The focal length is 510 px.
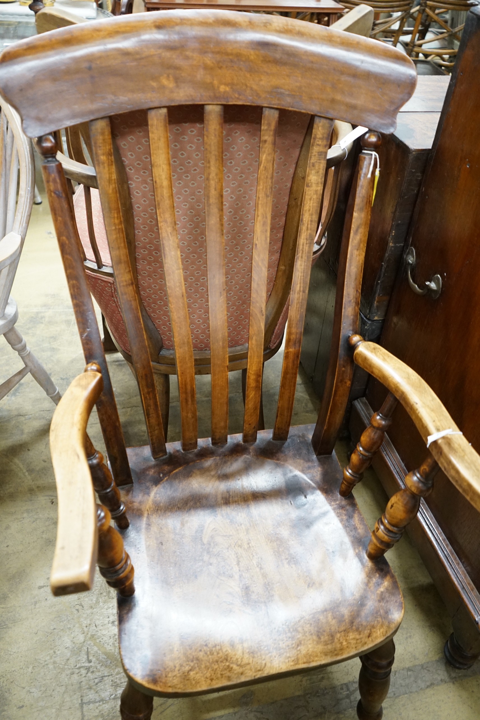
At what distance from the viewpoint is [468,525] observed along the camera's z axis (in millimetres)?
987

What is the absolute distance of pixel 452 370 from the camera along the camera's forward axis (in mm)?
974

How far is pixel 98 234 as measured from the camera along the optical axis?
129cm

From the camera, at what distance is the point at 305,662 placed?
670 millimetres

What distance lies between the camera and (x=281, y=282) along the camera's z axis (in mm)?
1034

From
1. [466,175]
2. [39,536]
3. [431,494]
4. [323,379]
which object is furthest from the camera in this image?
[323,379]

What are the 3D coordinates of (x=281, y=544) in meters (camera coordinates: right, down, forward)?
(0.07, 0.29, 0.80)

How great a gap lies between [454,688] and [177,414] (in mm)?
1006

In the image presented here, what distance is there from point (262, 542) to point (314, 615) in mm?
134

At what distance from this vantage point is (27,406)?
164 centimetres

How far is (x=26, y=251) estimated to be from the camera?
7.74 feet

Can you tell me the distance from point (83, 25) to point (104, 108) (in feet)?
0.29

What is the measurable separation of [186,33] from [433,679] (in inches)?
50.1

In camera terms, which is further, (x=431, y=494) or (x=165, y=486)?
(x=431, y=494)

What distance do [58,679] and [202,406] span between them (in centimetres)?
83

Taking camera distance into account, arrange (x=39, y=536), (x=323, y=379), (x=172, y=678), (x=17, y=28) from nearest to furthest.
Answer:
(x=172, y=678), (x=39, y=536), (x=323, y=379), (x=17, y=28)

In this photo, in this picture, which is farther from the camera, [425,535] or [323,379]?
[323,379]

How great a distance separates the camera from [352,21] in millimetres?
959

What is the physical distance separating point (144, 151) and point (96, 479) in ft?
1.65

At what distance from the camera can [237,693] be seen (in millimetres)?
1062

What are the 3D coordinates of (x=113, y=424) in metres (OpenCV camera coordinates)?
(-0.20, 0.10, 0.81)

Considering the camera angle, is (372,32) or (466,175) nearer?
(466,175)

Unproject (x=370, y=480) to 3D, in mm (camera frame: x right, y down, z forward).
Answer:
(373, 346, 1469)
